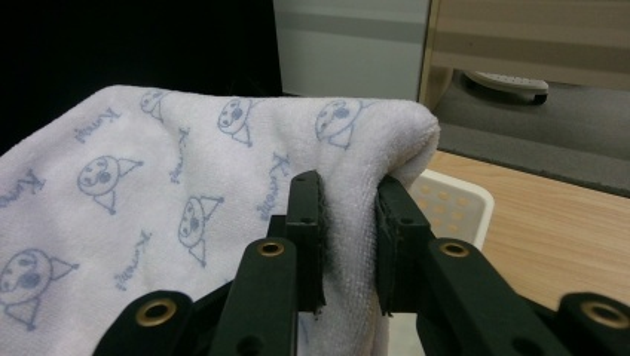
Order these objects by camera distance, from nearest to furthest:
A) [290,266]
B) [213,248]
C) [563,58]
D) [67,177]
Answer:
[290,266] → [213,248] → [67,177] → [563,58]

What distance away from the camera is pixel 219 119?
0.465 ft

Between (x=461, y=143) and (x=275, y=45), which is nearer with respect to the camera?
(x=275, y=45)

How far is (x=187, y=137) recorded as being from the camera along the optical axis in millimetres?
140

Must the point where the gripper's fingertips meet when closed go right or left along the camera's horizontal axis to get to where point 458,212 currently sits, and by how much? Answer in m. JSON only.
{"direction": "right", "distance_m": 0.112}

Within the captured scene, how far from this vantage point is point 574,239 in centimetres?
30.7

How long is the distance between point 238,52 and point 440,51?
756 mm

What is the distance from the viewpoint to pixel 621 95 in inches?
60.54

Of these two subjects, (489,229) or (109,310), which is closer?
(109,310)

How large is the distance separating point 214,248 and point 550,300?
0.288 meters

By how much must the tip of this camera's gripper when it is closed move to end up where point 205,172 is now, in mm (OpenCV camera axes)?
(-50, -11, 11)

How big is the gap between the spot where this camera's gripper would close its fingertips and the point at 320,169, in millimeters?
17

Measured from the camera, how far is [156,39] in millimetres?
879

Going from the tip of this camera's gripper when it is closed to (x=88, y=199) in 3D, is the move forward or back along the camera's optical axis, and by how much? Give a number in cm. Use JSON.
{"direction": "forward", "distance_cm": 2.3}

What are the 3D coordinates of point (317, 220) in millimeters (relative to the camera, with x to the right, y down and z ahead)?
(1, 10, 78)

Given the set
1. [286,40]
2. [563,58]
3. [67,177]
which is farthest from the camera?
[286,40]

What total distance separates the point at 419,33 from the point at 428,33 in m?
0.036

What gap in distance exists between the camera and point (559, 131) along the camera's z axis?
1.369m

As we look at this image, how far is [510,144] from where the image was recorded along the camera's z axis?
52.42 inches

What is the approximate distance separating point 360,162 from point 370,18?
132.2 centimetres

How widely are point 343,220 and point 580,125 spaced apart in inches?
68.89

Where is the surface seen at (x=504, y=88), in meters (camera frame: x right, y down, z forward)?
(0.916, -0.436, 1.536)

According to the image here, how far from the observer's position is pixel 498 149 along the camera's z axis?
131.7cm

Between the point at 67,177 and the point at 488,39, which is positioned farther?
the point at 488,39

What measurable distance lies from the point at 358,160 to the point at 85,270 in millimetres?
110

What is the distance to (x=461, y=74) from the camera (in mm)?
1837

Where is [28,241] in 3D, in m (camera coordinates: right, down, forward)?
(-0.107, 0.023, 0.120)
